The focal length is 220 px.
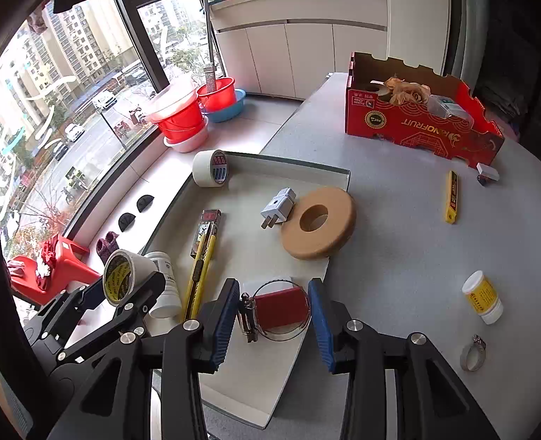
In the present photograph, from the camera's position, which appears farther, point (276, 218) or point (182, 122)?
point (182, 122)

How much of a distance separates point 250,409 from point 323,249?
0.575ft

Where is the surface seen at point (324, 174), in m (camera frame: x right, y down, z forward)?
(0.066, -0.056, 0.258)

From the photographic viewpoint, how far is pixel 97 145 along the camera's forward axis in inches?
40.68

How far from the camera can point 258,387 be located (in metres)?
0.17

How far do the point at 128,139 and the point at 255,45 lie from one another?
104.8 centimetres

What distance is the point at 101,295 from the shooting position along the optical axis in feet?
0.45

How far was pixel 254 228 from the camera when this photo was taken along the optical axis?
255 millimetres

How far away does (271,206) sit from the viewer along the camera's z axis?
0.781 feet

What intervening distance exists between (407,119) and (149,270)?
372 millimetres

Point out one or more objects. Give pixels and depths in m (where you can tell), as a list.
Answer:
- thin steel hose clamp [276,311]: 0.188 m
- yellow-labelled bottle [482,297]

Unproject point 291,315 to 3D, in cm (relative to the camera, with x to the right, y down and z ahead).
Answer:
(1.9, 8.9, 18.7)

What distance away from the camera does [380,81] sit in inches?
15.33

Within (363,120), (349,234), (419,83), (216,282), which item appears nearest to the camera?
(349,234)

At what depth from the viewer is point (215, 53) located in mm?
1134

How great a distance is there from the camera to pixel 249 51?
3.681 feet

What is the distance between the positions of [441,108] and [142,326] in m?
0.47

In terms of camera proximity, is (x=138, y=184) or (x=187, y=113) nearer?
(x=187, y=113)
